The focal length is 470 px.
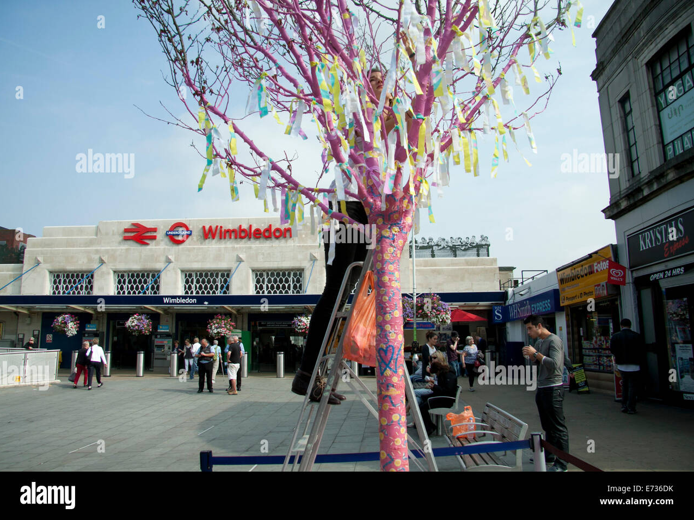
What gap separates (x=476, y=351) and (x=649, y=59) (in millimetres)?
9398

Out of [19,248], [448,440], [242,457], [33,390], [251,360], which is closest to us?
[242,457]

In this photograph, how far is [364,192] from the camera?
8.95 feet

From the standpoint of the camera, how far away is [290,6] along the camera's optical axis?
9.16 feet

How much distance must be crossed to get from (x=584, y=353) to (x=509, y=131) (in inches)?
541

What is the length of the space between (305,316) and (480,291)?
942 cm

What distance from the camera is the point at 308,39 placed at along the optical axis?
277 cm

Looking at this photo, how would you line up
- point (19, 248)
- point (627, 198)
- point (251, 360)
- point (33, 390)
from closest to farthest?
1. point (627, 198)
2. point (33, 390)
3. point (251, 360)
4. point (19, 248)

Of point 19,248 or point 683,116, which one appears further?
point 19,248

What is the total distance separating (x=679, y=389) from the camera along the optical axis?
31.9 ft

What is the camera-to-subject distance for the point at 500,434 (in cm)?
527

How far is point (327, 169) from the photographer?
3.53 meters

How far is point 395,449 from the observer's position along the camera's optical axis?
8.04 feet

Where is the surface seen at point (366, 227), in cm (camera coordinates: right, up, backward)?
(13, 22, -317)

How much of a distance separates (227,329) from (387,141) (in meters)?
20.1

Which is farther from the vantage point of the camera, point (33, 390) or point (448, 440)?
point (33, 390)

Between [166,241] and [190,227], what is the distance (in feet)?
5.09

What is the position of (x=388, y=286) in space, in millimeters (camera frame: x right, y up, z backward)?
(231, -151, -2611)

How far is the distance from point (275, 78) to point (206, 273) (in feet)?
78.5

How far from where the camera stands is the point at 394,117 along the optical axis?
9.73 ft

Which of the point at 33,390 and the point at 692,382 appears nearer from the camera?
the point at 692,382

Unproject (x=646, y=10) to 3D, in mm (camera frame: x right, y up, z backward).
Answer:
(6741, 5619, -10527)

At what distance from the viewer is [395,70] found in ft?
7.81
